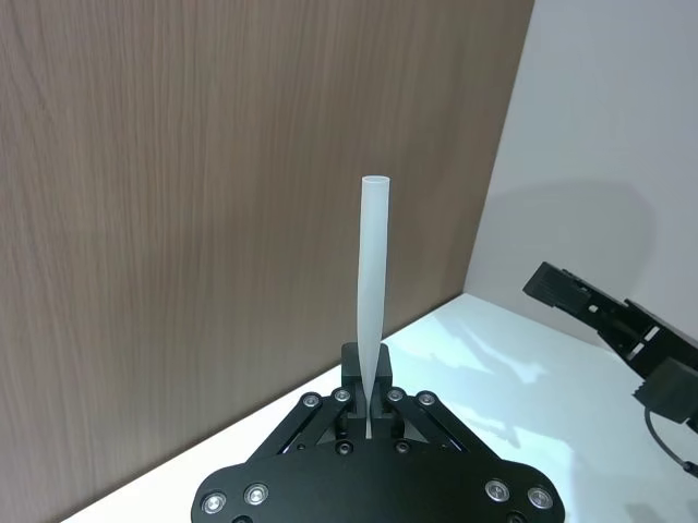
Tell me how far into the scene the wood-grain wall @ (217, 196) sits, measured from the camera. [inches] Roughly 13.2 inches.
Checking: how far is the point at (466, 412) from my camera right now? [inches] Its depth is about 20.3 inches.
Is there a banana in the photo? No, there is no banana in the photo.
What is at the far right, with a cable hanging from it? A black mechanical device
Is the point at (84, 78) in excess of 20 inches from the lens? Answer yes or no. no
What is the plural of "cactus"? Cacti or cactuses
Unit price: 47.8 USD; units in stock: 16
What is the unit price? The unit price is 47.8 USD.
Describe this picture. A black gripper holds a white tube upright over a white surface, with a wood-grain panel behind it and a black device with a cable on the right.
